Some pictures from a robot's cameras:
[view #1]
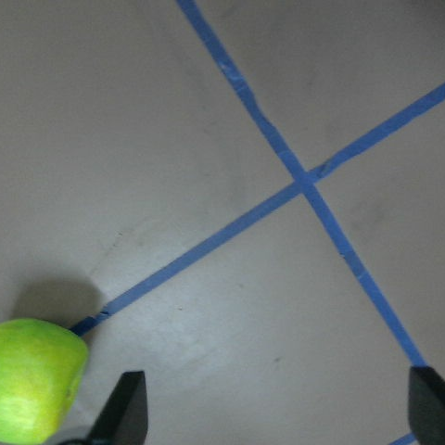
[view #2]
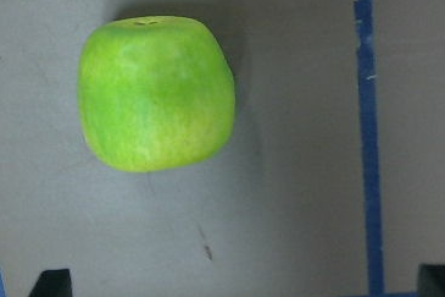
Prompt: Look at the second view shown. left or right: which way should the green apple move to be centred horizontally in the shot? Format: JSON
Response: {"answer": "right"}

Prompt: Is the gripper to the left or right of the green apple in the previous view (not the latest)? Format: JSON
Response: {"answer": "right"}

